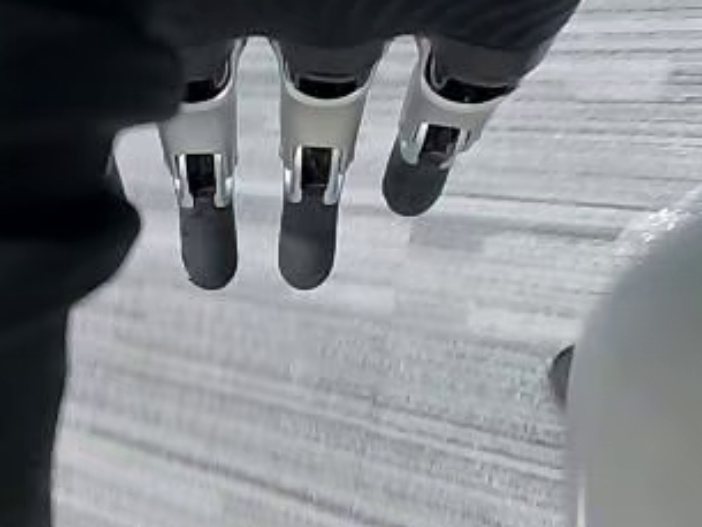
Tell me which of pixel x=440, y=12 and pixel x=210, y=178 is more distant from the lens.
pixel x=210, y=178

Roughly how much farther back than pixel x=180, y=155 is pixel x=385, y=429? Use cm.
44.3

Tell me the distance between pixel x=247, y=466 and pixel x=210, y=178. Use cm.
52.0

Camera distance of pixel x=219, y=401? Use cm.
64.1

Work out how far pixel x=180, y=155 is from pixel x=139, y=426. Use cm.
58.9

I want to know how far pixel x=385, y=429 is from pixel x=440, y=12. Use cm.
52.6

